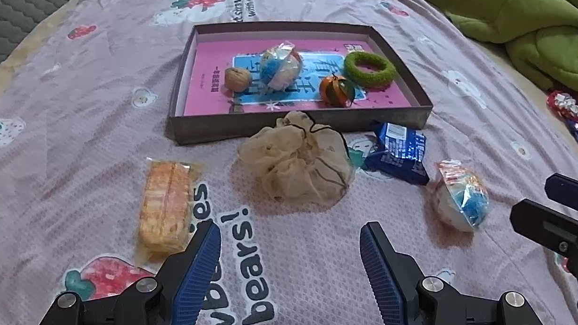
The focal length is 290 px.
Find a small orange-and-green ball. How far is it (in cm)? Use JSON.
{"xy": [335, 91], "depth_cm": 32.4}
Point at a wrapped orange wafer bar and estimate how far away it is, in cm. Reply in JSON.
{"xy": [165, 201], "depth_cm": 21.2}
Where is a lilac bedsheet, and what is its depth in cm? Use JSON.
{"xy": [477, 64], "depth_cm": 46.8}
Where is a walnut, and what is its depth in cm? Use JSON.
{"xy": [237, 78], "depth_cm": 33.3}
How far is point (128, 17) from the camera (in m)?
0.487
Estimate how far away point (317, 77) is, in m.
0.384
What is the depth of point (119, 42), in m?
0.418
